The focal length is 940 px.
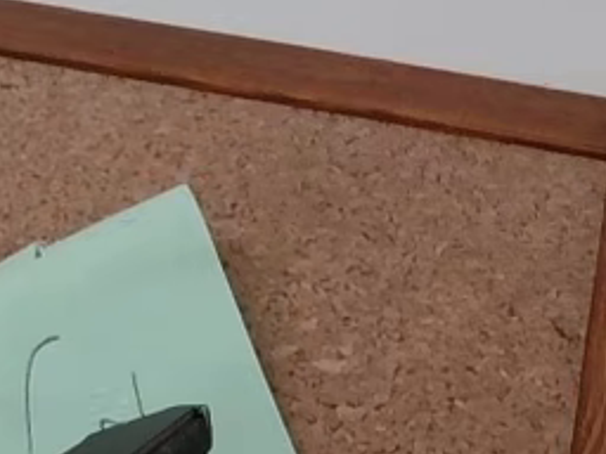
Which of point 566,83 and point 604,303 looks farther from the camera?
point 566,83

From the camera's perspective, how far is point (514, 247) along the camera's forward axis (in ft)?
0.507

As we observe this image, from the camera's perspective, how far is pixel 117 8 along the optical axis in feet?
0.769

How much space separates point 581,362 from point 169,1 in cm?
14.6

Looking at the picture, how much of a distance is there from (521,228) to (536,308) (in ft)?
0.063

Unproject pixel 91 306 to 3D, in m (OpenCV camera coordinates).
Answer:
(-0.032, 0.012, 0.143)

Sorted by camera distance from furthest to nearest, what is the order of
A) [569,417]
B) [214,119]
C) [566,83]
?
[566,83] > [214,119] > [569,417]

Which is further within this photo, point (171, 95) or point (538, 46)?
point (538, 46)

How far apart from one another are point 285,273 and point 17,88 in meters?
0.075

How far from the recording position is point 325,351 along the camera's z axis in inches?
5.44

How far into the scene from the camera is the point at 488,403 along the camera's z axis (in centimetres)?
13.0

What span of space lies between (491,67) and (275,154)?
6.7cm

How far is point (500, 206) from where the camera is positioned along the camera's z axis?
0.534ft

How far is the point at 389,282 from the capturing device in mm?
149

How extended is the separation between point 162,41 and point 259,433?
0.102 m

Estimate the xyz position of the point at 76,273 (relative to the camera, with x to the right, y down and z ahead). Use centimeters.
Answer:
(-3.4, 0.8, 14.7)

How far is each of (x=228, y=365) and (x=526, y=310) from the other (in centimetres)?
4.7

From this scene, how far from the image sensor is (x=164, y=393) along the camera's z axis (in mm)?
131

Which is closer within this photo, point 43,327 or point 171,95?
point 43,327

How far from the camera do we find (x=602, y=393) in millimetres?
127

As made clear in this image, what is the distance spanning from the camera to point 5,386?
0.133 meters

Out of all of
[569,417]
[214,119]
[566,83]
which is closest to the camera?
[569,417]

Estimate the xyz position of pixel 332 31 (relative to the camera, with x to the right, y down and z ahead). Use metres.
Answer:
(0.008, -0.045, 0.227)
